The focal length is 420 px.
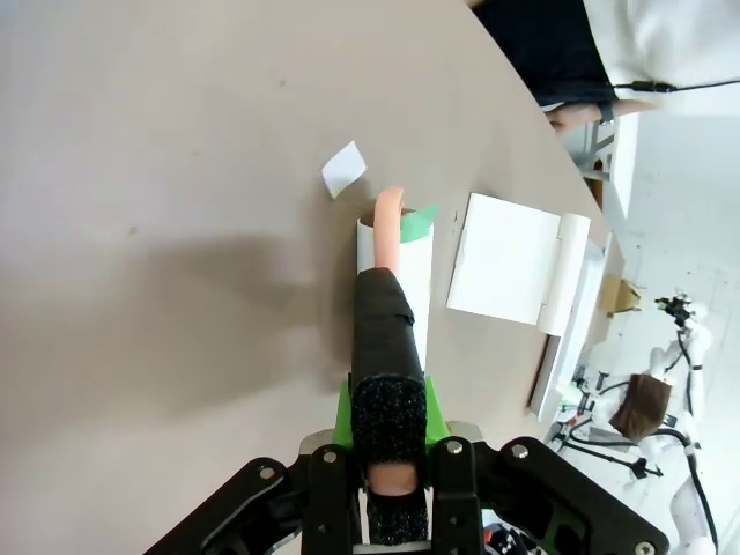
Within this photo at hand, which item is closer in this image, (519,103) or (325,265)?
(325,265)

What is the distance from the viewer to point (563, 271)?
338 millimetres

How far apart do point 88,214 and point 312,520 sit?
131 mm

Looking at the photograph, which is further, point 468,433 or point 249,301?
point 249,301

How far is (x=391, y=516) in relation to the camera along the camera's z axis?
0.348ft

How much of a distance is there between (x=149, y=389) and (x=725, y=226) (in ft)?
14.279

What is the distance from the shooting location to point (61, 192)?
11.6 centimetres

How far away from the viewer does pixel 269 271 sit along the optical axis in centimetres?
20.4

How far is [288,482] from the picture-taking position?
10.0 centimetres

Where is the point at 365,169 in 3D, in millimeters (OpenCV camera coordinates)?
(-7, -76, 237)

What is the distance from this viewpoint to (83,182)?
122mm

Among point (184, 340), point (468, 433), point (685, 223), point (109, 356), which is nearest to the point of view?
point (468, 433)

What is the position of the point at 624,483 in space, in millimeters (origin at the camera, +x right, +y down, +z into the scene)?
(2361, 1769, 3239)

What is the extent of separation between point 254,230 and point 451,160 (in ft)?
0.595

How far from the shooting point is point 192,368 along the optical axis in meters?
0.181

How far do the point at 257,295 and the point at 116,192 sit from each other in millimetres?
87

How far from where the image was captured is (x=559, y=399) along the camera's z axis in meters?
0.919

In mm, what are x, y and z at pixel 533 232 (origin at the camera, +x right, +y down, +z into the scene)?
(136, -58, 346)

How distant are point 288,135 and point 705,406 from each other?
4.188 metres

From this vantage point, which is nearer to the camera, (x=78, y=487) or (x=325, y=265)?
(x=78, y=487)

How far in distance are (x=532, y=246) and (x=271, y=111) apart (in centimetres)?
25.5

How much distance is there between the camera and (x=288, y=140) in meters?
0.190

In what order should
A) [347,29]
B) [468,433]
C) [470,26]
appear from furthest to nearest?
[470,26] → [347,29] → [468,433]
